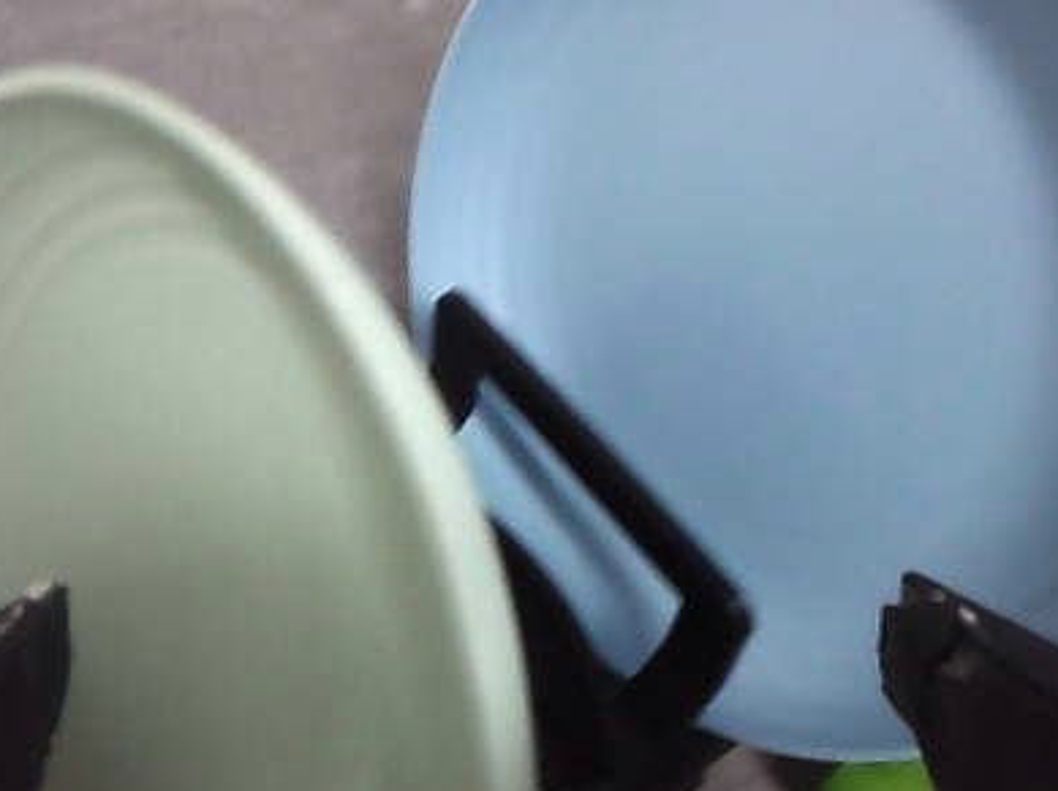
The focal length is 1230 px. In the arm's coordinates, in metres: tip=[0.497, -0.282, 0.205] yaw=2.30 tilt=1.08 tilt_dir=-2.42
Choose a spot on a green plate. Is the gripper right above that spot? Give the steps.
Green plate: pixel (161, 558)
Going straight down, the gripper lands at: (477, 770)
Gap right in the image ~ -0.057 m
Gap up in the image ~ 0.053 m
Image right, in the arm's axes = (cos(yaw), sin(yaw)) = (cos(2.30), sin(2.30)) = (-0.666, 0.746)
Image up, in the arm's axes = (-sin(yaw), cos(yaw)) = (-0.746, -0.666)
Move = gap right * image right + gap up * image up = -0.057 * (-0.666, 0.746) + 0.053 * (-0.746, -0.666) = (-0.002, -0.078) m
Goal = tip + move = (0.497, -0.282) + (-0.002, -0.078) = (0.495, -0.360) m
Length of the move = sqrt((-0.002)**2 + (-0.078)**2) = 0.078 m
Lined up (within 0.02 m)? 0.078 >= 0.02, so no
